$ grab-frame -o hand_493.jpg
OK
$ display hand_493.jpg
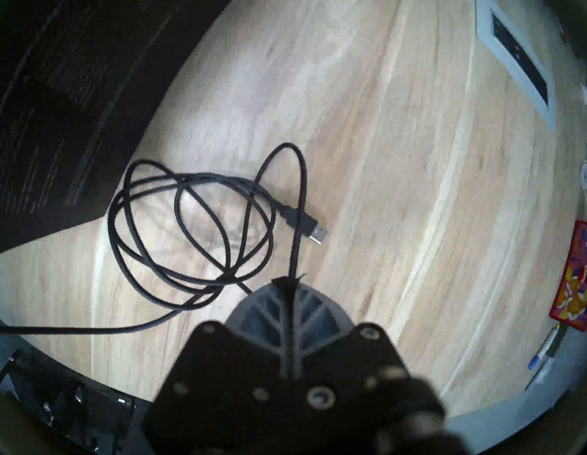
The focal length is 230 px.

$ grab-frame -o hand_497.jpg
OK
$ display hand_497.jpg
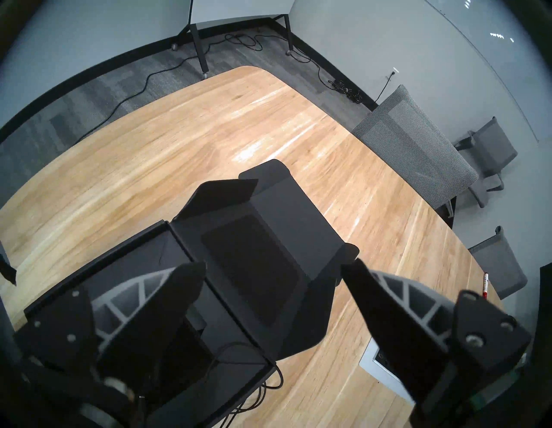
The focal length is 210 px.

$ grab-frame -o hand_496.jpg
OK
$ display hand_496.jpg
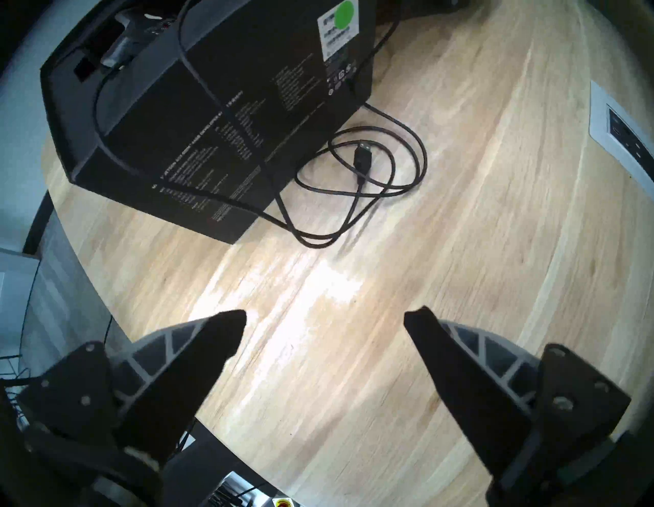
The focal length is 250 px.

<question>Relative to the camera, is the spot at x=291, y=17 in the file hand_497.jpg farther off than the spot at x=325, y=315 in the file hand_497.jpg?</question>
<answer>yes</answer>
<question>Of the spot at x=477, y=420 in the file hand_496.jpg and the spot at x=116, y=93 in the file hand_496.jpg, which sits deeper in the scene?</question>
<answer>Probably the spot at x=116, y=93 in the file hand_496.jpg.</answer>
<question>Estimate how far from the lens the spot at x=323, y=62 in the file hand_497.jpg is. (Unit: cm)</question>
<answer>Somewhere near 217.9 cm.</answer>
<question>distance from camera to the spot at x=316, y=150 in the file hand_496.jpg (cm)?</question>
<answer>Approximately 23.8 cm.</answer>
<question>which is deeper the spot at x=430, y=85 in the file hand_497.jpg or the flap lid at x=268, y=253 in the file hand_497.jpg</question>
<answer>The spot at x=430, y=85 in the file hand_497.jpg is further.</answer>
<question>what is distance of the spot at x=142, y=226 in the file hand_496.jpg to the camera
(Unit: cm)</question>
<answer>25.5 cm, roughly.</answer>
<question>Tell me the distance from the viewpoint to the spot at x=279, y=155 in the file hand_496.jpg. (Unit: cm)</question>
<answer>The spot at x=279, y=155 in the file hand_496.jpg sits about 19.5 cm away.</answer>
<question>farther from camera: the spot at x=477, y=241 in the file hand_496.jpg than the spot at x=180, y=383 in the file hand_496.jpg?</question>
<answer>yes</answer>
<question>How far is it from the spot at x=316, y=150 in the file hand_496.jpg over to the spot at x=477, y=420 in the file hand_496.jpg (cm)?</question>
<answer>They're about 23.3 cm apart.</answer>
